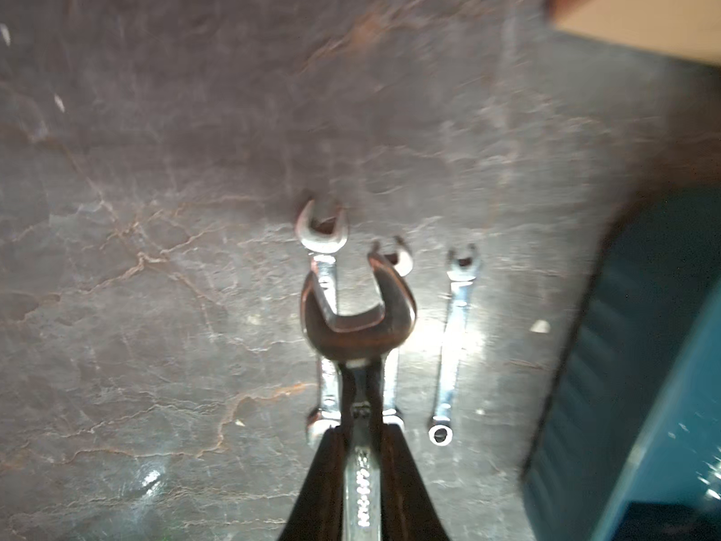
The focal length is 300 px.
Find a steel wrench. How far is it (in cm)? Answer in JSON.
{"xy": [463, 271], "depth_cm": 16.5}
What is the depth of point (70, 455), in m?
0.20
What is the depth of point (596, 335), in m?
0.15
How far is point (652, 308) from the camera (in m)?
0.12
